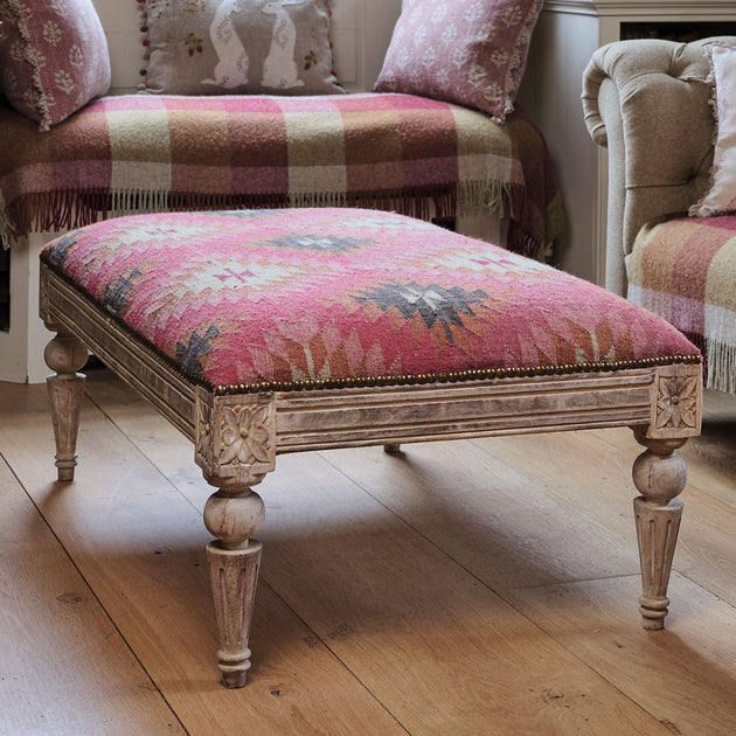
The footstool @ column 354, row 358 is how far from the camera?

The footstool @ column 354, row 358 lies at roughly 2.44 m from the camera.

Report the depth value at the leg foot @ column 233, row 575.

From where the picture was taken, the leg foot @ column 233, row 575 is about 2.43 m away.

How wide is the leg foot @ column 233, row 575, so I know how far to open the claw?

To fit around the leg foot @ column 233, row 575, the fingers should spread 0.06 m.

